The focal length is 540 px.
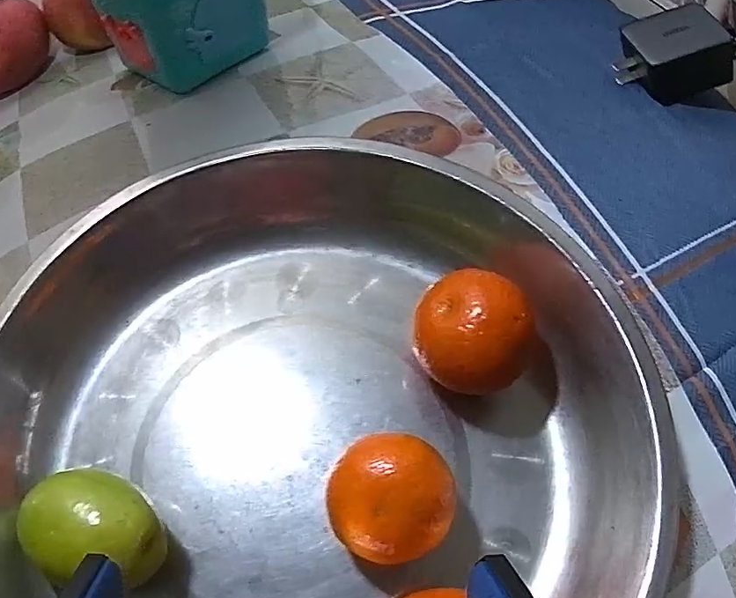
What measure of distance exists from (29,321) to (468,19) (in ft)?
1.004

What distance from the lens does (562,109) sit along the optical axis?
26.7 centimetres

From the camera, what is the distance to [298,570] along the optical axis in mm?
149

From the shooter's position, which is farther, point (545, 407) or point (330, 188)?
point (330, 188)

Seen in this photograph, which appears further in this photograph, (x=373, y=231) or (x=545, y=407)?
(x=373, y=231)

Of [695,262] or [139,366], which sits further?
[695,262]

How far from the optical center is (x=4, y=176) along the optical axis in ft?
0.805

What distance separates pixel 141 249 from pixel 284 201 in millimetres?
58

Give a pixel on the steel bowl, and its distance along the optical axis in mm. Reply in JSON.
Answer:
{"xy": [603, 308], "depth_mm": 164}

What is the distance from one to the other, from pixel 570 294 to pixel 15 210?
252mm

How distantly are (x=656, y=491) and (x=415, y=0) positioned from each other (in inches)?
12.86

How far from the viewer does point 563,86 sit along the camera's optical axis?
28.0cm

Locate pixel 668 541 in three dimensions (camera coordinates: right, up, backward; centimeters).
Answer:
(8.7, -6.1, -12.4)

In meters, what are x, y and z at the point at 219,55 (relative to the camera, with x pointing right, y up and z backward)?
(-0.075, 0.138, -0.269)

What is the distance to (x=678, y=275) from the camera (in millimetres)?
212

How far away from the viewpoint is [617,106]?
27.5cm

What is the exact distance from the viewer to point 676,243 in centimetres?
22.2

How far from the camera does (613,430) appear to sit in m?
0.156
